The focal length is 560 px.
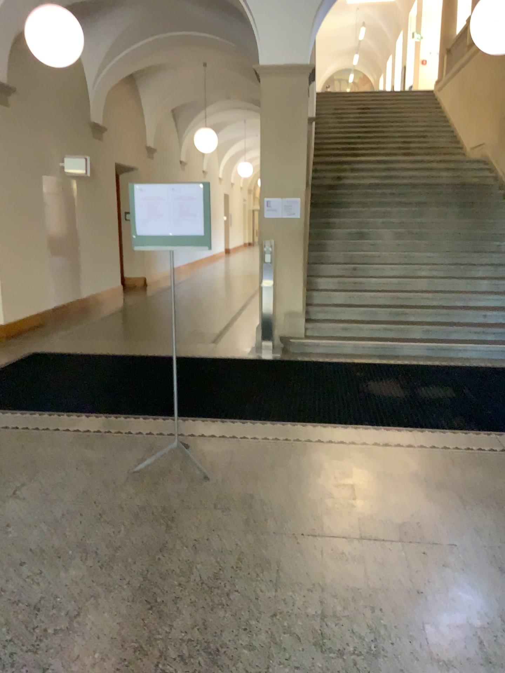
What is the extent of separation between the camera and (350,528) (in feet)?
9.57

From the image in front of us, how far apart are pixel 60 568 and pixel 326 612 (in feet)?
3.97

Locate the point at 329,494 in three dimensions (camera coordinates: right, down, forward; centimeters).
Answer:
(45, 96, 328)

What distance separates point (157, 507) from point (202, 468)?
542mm

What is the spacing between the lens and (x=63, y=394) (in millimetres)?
4852

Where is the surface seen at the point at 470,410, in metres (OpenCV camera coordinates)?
(1.79, 0.66, 4.59)

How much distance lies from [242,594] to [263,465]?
1278 millimetres

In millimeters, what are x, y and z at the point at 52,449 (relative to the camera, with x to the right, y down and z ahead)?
(-1371, 831, 3883)

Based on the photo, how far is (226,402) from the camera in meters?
4.73

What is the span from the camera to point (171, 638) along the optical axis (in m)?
2.16

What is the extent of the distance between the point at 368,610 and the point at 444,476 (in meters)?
1.39

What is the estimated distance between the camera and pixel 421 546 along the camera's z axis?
9.00 feet

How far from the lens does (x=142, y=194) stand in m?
3.35

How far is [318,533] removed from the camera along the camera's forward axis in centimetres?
287

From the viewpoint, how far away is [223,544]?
2.77m

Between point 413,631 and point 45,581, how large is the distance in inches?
61.8

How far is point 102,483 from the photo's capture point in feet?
11.1
